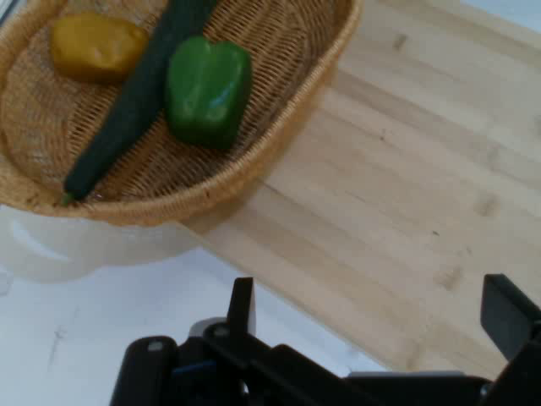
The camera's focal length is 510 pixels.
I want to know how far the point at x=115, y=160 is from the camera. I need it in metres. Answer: 0.377 metres from the camera.
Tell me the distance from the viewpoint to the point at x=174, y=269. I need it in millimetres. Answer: 434 millimetres, roughly.
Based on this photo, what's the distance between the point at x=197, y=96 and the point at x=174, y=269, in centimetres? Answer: Roughly 14.6 centimetres.
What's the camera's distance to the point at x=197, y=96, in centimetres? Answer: It's 40.8 centimetres away.
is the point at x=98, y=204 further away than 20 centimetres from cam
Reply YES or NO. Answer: YES
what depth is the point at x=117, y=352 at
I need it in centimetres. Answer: Somewhere near 40.5 centimetres.
